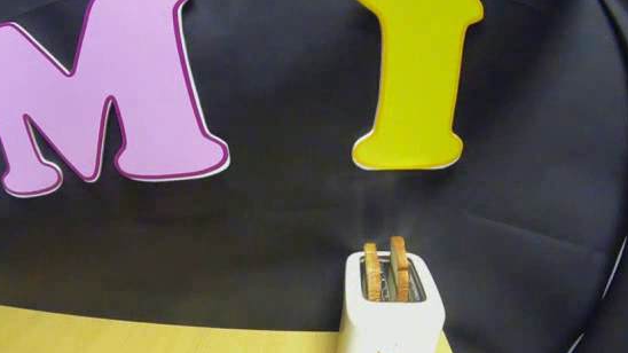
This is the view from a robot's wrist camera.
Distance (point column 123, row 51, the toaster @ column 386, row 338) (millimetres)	465
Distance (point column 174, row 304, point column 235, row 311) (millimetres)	104
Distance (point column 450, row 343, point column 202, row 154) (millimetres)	524
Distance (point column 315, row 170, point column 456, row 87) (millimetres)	226
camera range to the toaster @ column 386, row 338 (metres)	0.36
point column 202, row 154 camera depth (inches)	17
